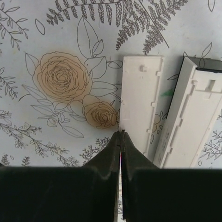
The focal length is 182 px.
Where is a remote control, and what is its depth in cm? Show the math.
Pixel: (196, 120)
Opposite edges: (169, 108), (214, 121)
Apparent size = sqrt((214 - 169)^2 + (121 - 108)^2) = 47 px
True size: about 3.2 cm
Distance from the camera = focal length * true size / apparent size = 182 * 3.2 / 47 = 12.4 cm
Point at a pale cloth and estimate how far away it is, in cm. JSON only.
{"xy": [17, 138], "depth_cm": 16.1}
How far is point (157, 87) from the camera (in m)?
0.13
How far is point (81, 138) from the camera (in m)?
0.16
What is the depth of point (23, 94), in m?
0.14
